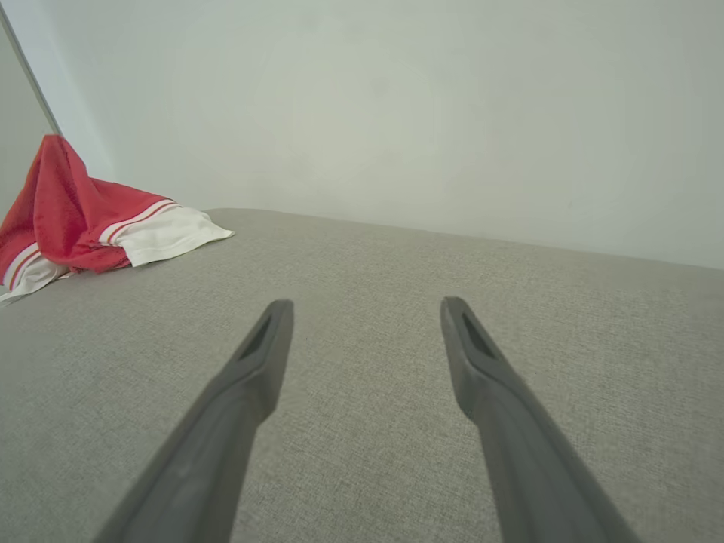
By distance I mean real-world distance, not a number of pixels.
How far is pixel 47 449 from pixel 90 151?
102.3 cm

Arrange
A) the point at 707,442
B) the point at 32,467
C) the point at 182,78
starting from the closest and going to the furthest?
the point at 707,442 < the point at 32,467 < the point at 182,78

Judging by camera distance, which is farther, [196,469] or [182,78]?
[182,78]

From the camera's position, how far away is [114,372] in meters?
0.288

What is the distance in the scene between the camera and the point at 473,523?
15.5cm

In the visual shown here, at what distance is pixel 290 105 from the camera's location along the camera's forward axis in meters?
0.654

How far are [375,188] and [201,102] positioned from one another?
410 mm

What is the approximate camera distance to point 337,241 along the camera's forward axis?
43.6cm

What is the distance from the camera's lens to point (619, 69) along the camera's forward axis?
40.1 cm

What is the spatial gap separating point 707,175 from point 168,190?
41.16 inches

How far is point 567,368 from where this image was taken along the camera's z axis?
8.62 inches

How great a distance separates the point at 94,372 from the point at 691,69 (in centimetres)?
63.6

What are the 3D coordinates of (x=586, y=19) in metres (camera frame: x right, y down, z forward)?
(0.246, -0.276, 0.399)

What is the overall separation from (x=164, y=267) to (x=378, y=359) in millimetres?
310

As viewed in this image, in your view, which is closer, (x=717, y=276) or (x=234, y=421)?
(x=234, y=421)

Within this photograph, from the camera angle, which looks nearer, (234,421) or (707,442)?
(234,421)

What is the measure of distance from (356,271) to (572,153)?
326mm

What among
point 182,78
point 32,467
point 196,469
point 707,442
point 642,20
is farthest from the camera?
point 182,78

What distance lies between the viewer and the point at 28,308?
424 millimetres

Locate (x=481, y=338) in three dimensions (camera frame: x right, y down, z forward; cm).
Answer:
(3.0, 1.7, 9.1)

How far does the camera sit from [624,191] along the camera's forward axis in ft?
1.464

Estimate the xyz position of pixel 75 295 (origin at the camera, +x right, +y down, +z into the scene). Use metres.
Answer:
(-0.324, 0.027, 0.422)

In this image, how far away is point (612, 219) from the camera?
0.466 m
